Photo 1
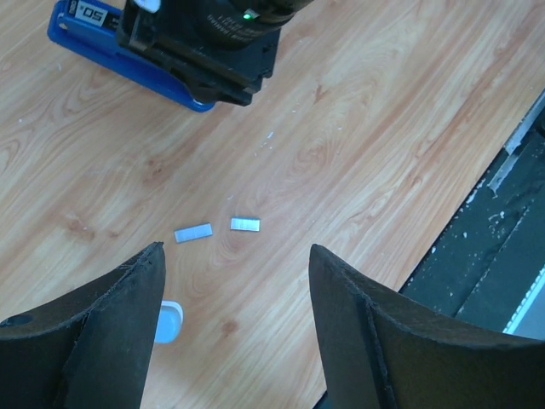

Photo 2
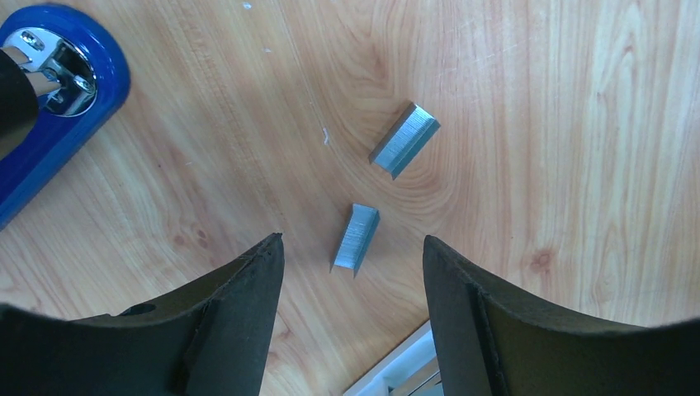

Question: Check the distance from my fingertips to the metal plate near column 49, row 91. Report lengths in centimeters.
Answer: 11.4 centimetres

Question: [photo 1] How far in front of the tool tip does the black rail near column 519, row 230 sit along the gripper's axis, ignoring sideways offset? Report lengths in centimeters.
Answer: 16.3 centimetres

